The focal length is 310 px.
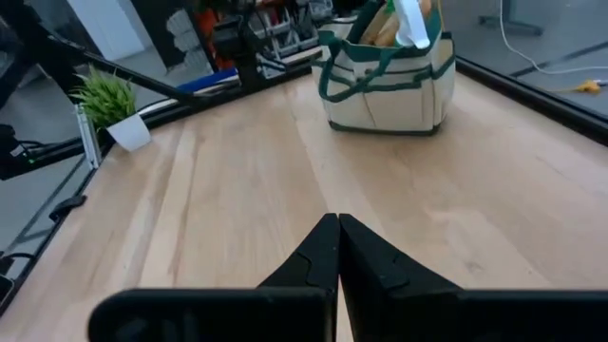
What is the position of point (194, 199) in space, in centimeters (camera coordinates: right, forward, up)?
(-16.6, 45.8, -4.0)

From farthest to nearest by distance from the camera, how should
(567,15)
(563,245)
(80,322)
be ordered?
(567,15), (80,322), (563,245)

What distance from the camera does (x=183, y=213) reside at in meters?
0.439

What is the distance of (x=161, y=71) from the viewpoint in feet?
13.061

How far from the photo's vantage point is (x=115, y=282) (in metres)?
0.368

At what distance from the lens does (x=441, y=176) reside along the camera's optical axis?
1.176 feet

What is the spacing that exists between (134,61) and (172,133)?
475.3 centimetres

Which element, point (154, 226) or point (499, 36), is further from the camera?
point (499, 36)

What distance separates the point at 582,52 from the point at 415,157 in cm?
253.5

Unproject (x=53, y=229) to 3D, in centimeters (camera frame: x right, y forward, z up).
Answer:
(-41.7, 50.3, -9.3)

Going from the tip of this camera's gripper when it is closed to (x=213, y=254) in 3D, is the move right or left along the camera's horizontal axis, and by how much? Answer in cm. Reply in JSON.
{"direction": "left", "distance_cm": 11.9}

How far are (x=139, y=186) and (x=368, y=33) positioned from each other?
0.447 meters

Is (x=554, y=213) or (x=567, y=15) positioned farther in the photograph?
(x=567, y=15)

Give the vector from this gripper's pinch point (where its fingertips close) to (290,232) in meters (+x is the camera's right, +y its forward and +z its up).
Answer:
(-0.028, 0.245, -0.049)

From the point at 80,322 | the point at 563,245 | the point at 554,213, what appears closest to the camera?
the point at 563,245

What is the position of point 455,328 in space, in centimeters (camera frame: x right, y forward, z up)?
(1.8, 3.6, -1.8)

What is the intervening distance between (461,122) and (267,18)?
2189mm

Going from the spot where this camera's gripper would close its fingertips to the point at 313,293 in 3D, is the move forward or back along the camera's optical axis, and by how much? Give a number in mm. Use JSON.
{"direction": "back", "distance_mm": 74}

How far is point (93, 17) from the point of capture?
4297 mm

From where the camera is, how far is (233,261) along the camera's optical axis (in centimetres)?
34.3

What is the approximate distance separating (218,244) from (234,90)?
1.529 ft

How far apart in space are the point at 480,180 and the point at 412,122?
112 mm

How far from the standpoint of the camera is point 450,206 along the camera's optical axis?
321 millimetres

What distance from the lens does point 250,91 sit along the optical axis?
74.0 cm

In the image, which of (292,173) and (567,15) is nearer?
(292,173)

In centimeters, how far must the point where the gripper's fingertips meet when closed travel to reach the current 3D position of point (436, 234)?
22.8

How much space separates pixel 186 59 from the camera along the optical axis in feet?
9.982
